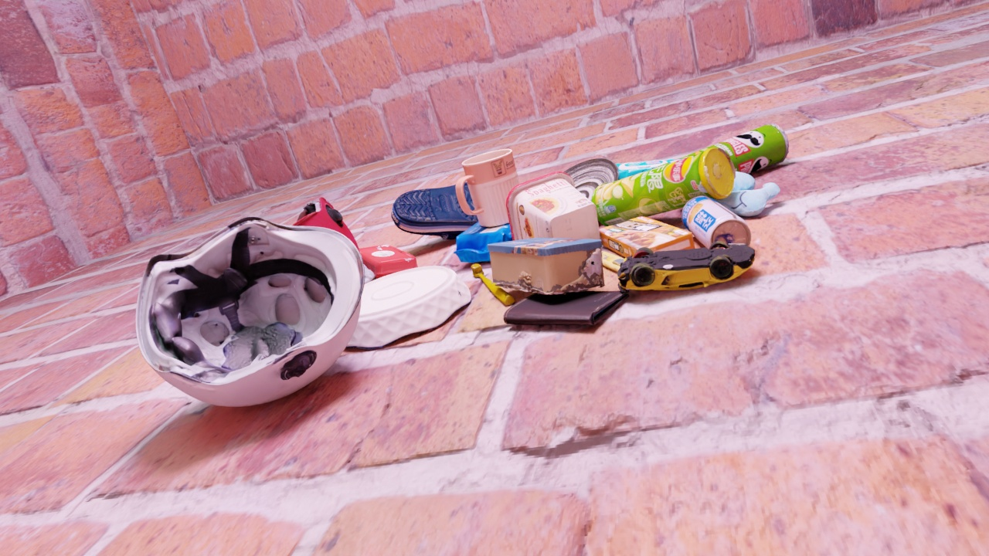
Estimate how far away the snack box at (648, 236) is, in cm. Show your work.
Edge pixels: (602, 244), (691, 232)
Actual size ≈ 12.4 cm
Size in the image = √((691 - 602)² + (244 - 232)²) = 90 px
Focal length ≈ 710 px
Distance from the camera = focal length × actual size / size in the image = 710 × 12.4 / 90 = 97.8 cm
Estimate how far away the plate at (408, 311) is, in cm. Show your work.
Edge pixels: (347, 344), (471, 300)
Actual size ≈ 18.3 cm
Size in the image = √((471 - 347)² + (344 - 300)²) = 132 px
Distance from the camera = focal length × actual size / size in the image = 710 × 18.3 / 132 = 98.4 cm
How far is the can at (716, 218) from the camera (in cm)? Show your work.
Edge pixels: (687, 201), (748, 244)
Actual size ≈ 9.5 cm
Size in the image = √((748 - 687)² + (244 - 201)²) = 75 px
Distance from the camera = focal length × actual size / size in the image = 710 × 9.5 / 75 = 89.9 cm
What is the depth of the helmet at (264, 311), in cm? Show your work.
Edge pixels: (136, 311), (360, 311)
Actual size ≈ 26.7 cm
Size in the image = 360 - 136 = 224 px
Distance from the camera = focal length × actual size / size in the image = 710 × 26.7 / 224 = 84.6 cm
